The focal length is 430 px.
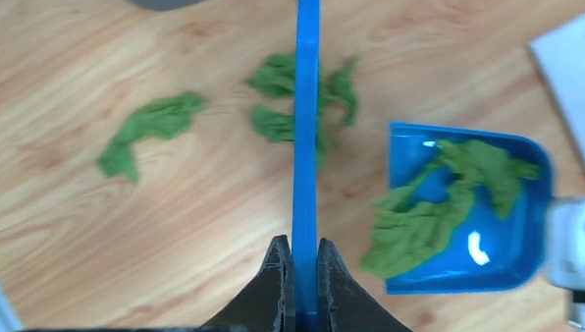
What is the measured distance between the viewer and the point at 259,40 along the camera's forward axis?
0.410 meters

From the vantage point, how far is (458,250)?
0.309 metres

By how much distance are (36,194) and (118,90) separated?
127 millimetres

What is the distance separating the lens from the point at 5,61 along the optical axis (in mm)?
418

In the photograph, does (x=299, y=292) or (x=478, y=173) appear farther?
(x=478, y=173)

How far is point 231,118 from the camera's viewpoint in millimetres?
409

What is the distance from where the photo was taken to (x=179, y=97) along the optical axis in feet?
1.332

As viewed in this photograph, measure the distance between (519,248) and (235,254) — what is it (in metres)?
0.248

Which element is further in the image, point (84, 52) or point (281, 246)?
point (84, 52)

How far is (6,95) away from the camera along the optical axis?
417 mm

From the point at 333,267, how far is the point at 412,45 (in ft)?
1.127

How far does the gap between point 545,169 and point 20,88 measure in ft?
1.508

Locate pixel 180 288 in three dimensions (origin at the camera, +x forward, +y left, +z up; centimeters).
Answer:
(40.6, 10.8, -11.8)

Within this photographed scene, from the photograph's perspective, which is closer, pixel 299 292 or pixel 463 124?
pixel 299 292

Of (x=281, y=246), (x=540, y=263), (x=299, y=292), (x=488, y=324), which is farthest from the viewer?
(x=488, y=324)

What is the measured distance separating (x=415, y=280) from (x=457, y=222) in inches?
2.12

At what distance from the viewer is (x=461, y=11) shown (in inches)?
15.90

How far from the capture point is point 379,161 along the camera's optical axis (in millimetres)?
403

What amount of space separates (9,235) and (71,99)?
144mm

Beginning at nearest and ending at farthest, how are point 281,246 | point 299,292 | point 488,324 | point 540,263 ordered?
point 299,292 < point 281,246 < point 540,263 < point 488,324

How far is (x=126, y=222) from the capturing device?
41.0cm

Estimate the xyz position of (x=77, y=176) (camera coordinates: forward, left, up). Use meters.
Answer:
(0.413, 0.205, -0.010)

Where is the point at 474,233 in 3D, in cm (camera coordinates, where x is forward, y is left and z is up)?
(30.9, -13.7, -5.0)
